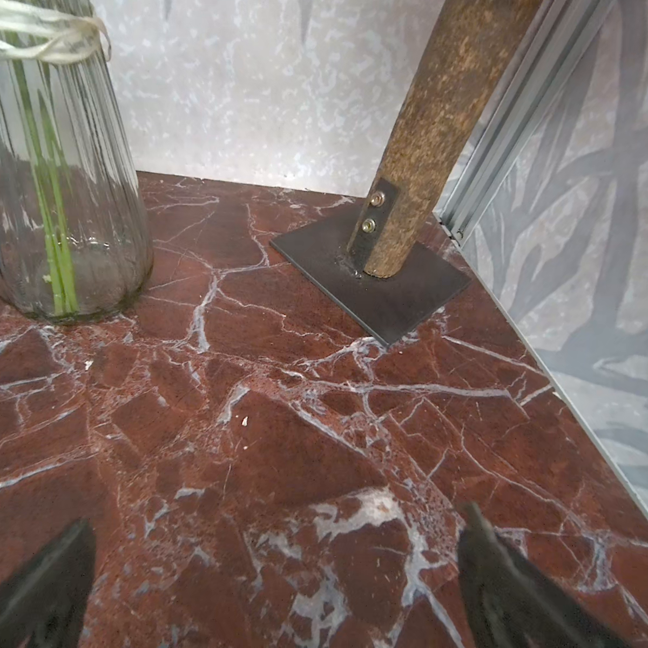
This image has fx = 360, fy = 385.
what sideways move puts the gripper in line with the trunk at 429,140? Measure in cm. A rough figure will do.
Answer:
right: 11 centimeters
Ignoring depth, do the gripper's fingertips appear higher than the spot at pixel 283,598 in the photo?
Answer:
yes
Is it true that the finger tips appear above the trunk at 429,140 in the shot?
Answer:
no
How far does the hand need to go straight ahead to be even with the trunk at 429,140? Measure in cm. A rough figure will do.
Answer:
22 centimeters
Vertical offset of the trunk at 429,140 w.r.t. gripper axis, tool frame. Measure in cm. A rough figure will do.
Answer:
up: 8 centimeters
